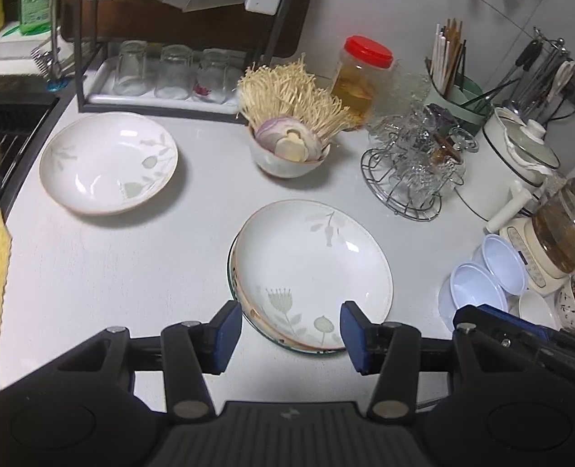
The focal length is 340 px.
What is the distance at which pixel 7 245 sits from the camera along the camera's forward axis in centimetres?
29.3

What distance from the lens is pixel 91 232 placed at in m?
0.347

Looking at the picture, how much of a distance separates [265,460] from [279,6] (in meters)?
0.482

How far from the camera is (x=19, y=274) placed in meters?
0.285

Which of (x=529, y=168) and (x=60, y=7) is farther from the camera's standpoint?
(x=529, y=168)

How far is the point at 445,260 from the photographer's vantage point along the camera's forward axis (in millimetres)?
504

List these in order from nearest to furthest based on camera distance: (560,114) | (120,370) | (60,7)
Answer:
(120,370), (60,7), (560,114)

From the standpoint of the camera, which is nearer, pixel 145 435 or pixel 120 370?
pixel 145 435

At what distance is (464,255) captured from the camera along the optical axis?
52.7 centimetres

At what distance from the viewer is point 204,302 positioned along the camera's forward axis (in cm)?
34.4

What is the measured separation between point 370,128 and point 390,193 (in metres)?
0.181

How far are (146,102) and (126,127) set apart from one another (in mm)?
74

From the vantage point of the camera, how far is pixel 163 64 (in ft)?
1.586

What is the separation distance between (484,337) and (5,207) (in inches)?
18.95

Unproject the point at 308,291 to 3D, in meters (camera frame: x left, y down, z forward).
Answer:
(-0.024, 0.066, 0.385)

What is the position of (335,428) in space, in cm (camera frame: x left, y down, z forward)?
(-0.9, 3.6, 5.5)

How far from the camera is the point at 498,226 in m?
0.548

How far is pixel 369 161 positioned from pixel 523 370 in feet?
1.754

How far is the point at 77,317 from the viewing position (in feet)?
0.942

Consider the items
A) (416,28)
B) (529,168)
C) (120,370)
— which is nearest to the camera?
(120,370)

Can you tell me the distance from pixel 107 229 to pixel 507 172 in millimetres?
643

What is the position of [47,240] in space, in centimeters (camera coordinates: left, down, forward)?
(27.6, 0.8, 32.0)

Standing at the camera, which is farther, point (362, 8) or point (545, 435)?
point (362, 8)
